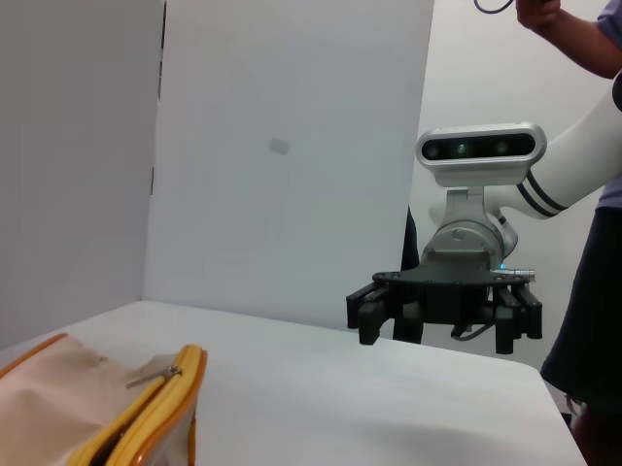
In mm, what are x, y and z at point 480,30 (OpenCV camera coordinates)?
(531, -621, 1803)

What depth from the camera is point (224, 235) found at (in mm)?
949

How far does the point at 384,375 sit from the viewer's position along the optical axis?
0.70 m

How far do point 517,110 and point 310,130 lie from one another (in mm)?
1092

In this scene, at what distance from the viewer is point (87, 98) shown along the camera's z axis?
2.552 feet

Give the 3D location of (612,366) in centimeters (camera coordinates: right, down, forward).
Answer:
(42.5, 18.1, 82.6)

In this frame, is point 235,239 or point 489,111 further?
point 489,111

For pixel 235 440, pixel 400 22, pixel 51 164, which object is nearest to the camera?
pixel 235 440

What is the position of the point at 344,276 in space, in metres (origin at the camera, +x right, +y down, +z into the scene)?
(0.062, 0.063, 0.910)

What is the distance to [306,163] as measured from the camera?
915 mm

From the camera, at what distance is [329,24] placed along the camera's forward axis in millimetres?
896

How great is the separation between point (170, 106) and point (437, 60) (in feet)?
3.66

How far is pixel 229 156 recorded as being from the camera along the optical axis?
0.94m

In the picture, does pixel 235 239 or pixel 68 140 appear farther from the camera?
pixel 235 239

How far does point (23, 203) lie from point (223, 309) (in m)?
0.36

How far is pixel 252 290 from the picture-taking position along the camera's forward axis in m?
0.94

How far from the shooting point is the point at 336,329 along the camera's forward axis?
0.91 m

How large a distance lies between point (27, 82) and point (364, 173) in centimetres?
46.9

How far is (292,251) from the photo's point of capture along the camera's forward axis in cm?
92.5

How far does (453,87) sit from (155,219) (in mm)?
1170

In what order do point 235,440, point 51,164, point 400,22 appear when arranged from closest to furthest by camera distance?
point 235,440 → point 51,164 → point 400,22

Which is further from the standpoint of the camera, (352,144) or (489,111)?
(489,111)

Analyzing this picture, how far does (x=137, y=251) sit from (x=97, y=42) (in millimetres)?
327
